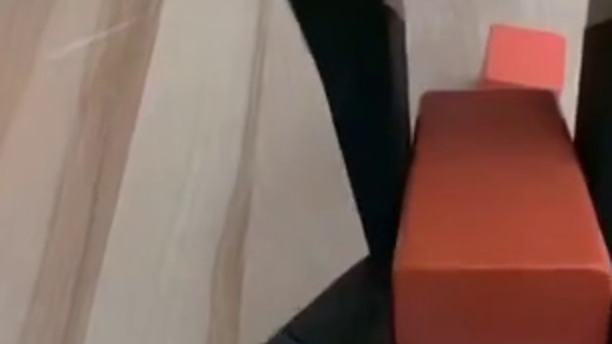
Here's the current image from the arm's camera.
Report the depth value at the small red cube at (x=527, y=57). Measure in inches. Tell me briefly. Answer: Its depth is about 9.1 inches.
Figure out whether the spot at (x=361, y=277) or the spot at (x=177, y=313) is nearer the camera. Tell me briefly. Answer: The spot at (x=361, y=277) is closer.
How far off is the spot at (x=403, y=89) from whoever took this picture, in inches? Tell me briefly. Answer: 4.6 inches from the camera.
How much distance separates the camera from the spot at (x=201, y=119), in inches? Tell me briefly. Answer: Its depth is about 10.6 inches.
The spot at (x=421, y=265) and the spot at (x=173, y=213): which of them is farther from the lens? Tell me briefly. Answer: That's the spot at (x=173, y=213).
